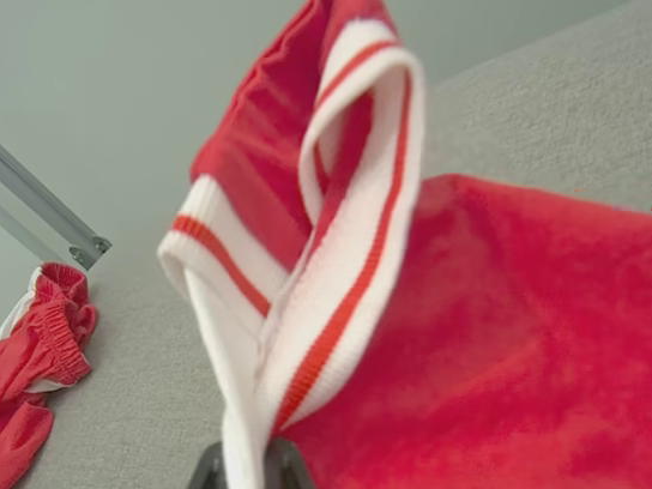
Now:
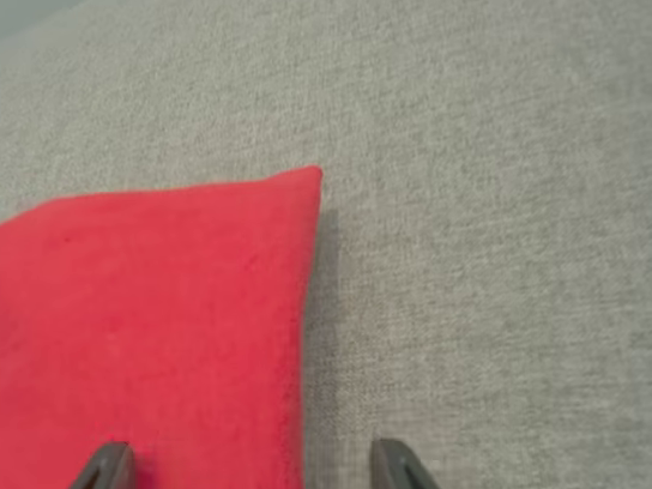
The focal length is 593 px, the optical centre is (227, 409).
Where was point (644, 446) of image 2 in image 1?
out of view
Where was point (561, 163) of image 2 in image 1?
out of view
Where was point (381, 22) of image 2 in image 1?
out of view
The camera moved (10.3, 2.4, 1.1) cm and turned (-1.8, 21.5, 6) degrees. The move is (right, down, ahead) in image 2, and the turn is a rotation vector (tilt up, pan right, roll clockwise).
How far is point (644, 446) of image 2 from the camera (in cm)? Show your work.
Match in image 1: out of view, so can't triangulate
Estimated depth ≈ 10.4 cm
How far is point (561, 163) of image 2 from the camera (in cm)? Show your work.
Match in image 1: out of view, so can't triangulate
Estimated depth ≈ 13.5 cm
